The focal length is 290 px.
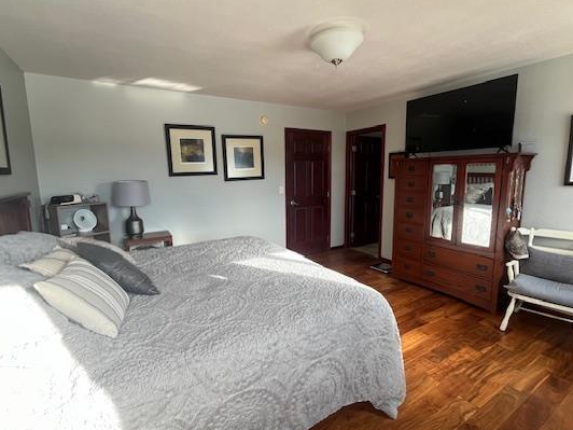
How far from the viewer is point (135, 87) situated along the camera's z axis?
3285 millimetres

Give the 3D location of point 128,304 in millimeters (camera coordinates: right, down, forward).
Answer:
(-810, 458, 1500)

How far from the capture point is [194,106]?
11.9 feet

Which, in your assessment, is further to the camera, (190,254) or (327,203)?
(327,203)

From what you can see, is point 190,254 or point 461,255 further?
point 461,255

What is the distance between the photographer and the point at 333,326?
4.77 feet

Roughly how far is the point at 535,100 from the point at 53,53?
4.23 metres

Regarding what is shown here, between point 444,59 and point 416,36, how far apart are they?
68 cm

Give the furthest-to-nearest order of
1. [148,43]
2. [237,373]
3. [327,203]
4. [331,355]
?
[327,203]
[148,43]
[331,355]
[237,373]

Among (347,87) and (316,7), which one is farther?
(347,87)

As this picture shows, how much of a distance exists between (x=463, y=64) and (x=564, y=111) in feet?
3.15

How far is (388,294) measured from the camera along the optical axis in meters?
3.34

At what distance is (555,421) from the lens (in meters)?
1.66

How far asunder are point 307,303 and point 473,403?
1258mm

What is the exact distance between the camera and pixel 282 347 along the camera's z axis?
4.22ft

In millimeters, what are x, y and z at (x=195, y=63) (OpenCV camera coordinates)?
(-805, -1345, 2573)

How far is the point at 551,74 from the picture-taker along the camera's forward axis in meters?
2.63

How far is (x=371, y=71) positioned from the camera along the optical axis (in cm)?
284

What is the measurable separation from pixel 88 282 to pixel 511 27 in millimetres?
2993

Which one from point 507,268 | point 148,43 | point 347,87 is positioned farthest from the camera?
point 347,87

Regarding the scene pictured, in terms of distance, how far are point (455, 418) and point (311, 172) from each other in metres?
3.62

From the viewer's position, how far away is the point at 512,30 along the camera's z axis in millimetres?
2061

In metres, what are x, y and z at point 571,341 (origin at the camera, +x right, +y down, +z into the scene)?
(2.32, 1.03, 2.40)
